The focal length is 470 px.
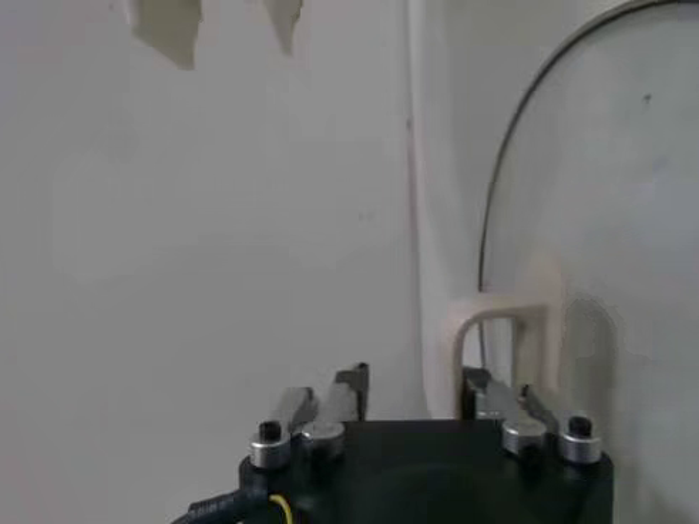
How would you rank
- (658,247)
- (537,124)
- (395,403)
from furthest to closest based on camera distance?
1. (395,403)
2. (537,124)
3. (658,247)

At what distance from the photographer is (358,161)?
21.90 inches

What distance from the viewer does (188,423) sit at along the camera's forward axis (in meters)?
0.570

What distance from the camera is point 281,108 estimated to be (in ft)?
1.774

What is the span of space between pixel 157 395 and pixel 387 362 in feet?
0.905

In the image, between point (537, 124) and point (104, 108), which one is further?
point (104, 108)

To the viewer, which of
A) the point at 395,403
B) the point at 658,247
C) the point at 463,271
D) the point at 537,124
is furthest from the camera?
the point at 395,403

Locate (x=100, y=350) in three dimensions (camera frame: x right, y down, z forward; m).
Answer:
(-0.282, 0.101, 0.551)

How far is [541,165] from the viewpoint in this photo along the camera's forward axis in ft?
0.757

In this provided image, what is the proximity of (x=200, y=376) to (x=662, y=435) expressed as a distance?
0.505 metres

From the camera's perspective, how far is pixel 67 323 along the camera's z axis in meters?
0.545

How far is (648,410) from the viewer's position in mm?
164

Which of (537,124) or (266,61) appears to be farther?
(266,61)

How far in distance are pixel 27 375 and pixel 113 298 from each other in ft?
0.416

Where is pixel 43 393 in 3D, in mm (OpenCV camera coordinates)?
(-344, 149, 551)

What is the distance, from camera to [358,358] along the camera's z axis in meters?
0.583

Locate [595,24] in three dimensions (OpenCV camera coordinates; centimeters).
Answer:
(9.6, -9.3, 17.5)

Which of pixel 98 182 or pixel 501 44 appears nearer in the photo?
pixel 501 44

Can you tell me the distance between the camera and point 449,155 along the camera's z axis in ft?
1.304

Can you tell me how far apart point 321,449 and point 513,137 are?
200 millimetres

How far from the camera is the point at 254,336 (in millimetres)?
567

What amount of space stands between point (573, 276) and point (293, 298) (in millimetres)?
387

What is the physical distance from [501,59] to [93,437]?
0.582 meters
